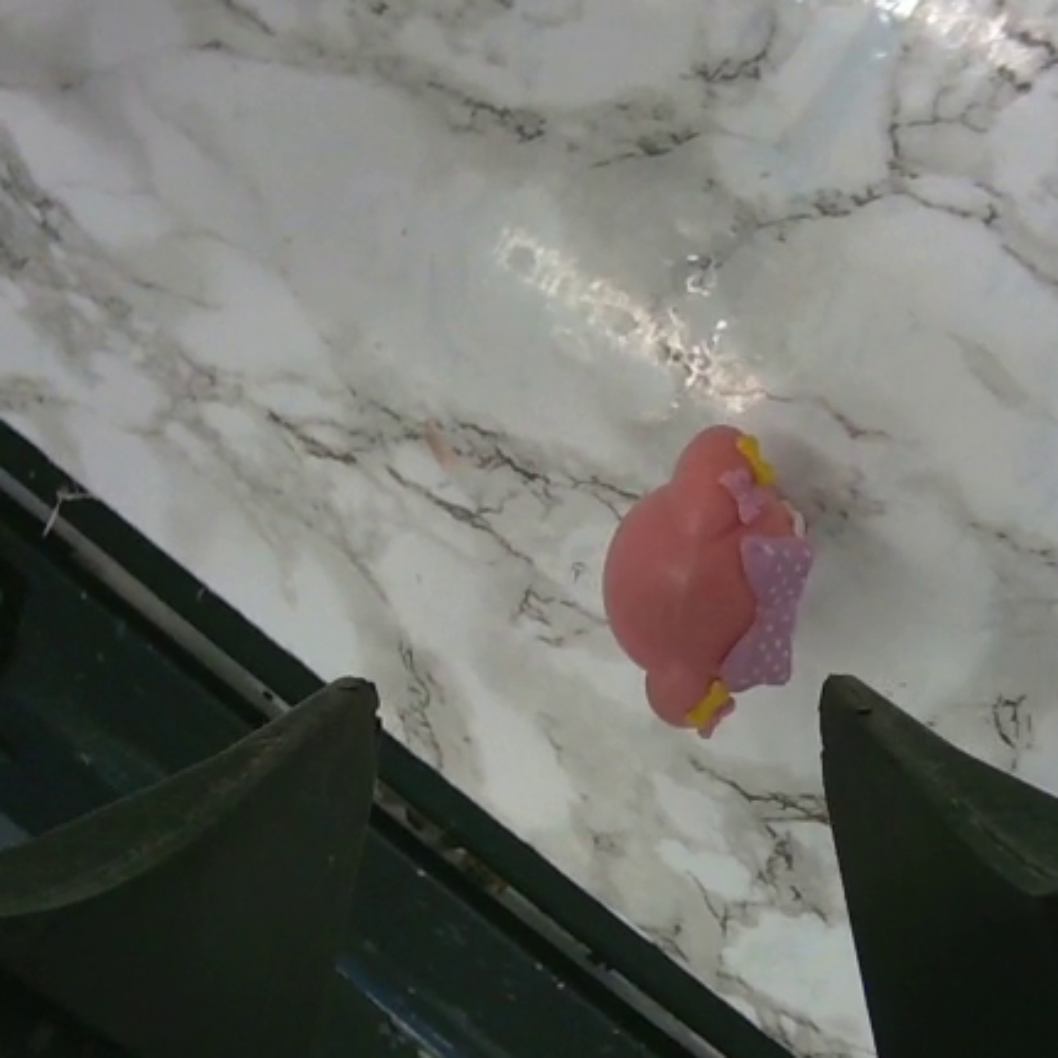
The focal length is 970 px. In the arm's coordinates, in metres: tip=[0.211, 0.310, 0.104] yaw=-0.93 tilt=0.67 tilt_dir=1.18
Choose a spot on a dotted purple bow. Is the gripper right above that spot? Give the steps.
Dotted purple bow: at (769, 614)
Spot straight below the gripper: (671, 620)
Error right in the image ≈ 0.018 m
Error up in the image ≈ 0.002 m
Image right, in the arm's axes = (cos(yaw), sin(yaw)) = (cos(-0.93), sin(-0.93)) = (0.598, -0.802)
Image up, in the arm's axes = (-sin(yaw), cos(yaw)) = (0.802, 0.598)
Move = error right × image right + error up × image up = 0.018 × (0.598, -0.802) + 0.002 × (0.802, 0.598) = (0.012, -0.013) m
Goal = tip + move = (0.211, 0.310) + (0.012, -0.013) = (0.223, 0.297) m
Length of the move = √(0.012² + (-0.013)²) = 0.018 m
Lined up (within 0.02 m)? 0.018 < 0.02, so yes
